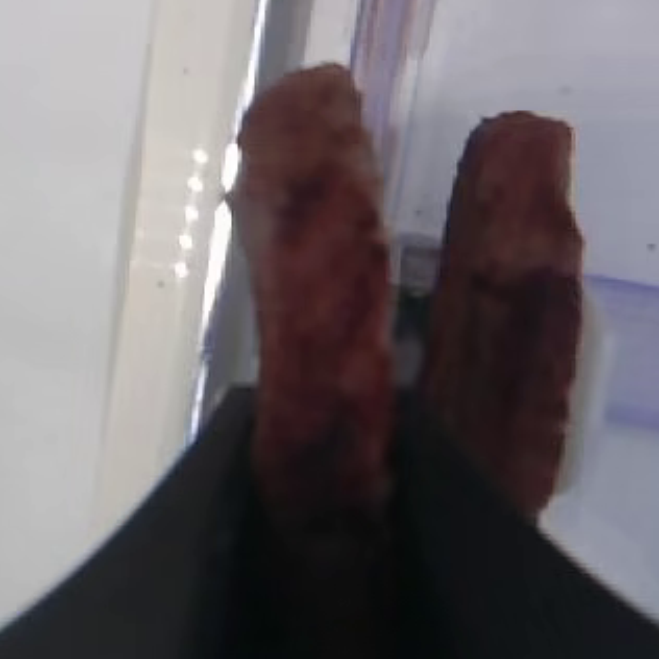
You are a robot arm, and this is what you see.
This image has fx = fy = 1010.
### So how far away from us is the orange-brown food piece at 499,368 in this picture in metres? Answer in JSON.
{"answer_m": 0.139}

